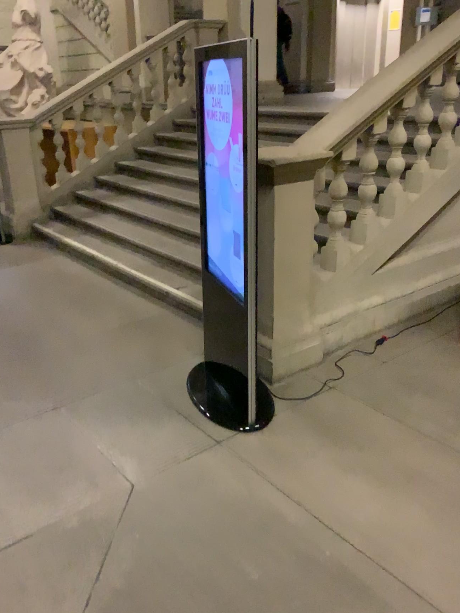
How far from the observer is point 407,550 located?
2.14m

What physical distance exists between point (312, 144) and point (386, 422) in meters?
1.55

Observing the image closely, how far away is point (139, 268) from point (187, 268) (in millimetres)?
420

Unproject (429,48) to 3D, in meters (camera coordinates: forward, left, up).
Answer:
(3.58, -1.26, 1.64)

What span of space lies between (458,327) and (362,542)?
2235 millimetres

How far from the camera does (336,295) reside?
144 inches

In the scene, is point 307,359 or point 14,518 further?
point 307,359

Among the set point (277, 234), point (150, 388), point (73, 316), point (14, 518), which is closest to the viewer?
point (14, 518)

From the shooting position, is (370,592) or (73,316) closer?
(370,592)

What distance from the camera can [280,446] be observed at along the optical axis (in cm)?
276

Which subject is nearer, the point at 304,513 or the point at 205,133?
the point at 304,513

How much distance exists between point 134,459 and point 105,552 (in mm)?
574

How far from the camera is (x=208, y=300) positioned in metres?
3.44

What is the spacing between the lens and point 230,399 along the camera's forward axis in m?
3.09

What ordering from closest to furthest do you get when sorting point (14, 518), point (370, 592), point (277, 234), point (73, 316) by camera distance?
point (370, 592) < point (14, 518) < point (277, 234) < point (73, 316)

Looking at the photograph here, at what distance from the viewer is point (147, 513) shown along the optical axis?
2.35 meters

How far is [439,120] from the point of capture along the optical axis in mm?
3966

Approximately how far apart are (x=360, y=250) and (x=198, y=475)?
6.25 ft

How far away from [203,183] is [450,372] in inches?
72.7

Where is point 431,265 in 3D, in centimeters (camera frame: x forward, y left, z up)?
(422, -151, 30)

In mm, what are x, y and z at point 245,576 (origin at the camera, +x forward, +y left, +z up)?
(2042, -57, -975)

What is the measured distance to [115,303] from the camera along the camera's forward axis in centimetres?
453

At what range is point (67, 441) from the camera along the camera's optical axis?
282 centimetres
